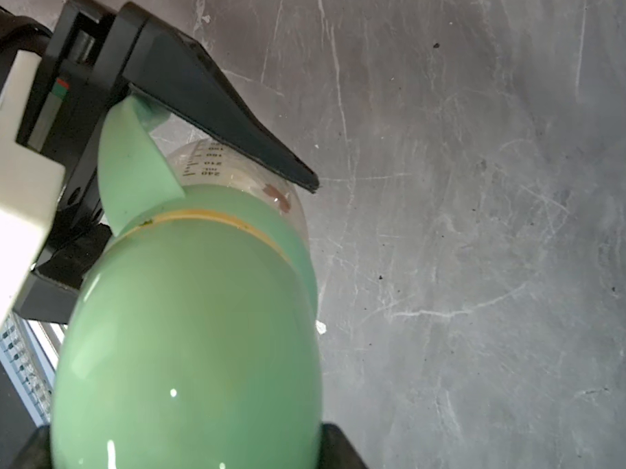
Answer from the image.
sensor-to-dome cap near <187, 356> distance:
7.7cm
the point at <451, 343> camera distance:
36.8cm
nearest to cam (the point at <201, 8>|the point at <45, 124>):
the point at <45, 124>
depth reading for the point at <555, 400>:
36.6cm
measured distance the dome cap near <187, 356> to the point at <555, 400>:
34.5cm
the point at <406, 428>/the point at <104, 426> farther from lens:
the point at <406, 428>
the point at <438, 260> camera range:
36.5cm
